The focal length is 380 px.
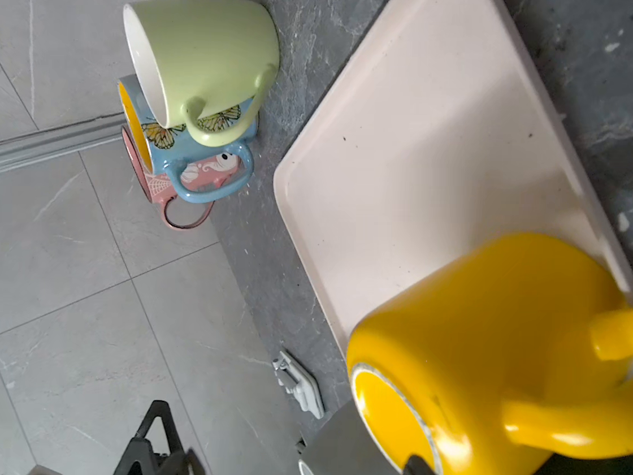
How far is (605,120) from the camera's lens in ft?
0.487

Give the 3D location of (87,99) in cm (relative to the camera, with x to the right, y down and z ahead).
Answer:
(-42.0, -23.6, 68.5)

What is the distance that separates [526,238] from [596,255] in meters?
0.026

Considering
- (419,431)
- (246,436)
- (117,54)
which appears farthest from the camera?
(246,436)

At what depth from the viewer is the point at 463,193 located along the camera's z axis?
209 mm

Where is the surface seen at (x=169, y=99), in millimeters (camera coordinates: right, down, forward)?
(-106, -92, 271)

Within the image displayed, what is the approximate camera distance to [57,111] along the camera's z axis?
67.7cm

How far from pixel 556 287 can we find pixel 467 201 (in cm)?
6.8

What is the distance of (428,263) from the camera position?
0.252m

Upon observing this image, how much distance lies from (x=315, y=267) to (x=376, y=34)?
22.7 centimetres

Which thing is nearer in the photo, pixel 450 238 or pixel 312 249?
pixel 450 238

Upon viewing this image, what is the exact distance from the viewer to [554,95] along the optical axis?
0.159m

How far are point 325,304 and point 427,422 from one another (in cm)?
26.1

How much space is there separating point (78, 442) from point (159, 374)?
167 millimetres

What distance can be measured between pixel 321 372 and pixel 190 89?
371 mm

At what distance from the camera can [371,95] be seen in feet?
0.794

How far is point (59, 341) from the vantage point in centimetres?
66.8

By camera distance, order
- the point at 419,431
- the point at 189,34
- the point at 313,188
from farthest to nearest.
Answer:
1. the point at 313,188
2. the point at 189,34
3. the point at 419,431

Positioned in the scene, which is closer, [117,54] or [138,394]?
[117,54]

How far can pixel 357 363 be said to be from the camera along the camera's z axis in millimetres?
160

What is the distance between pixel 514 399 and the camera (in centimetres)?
12.0

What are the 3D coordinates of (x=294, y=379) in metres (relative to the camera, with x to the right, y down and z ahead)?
(-0.036, 0.203, 0.571)

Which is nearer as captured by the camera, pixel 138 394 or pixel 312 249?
pixel 312 249
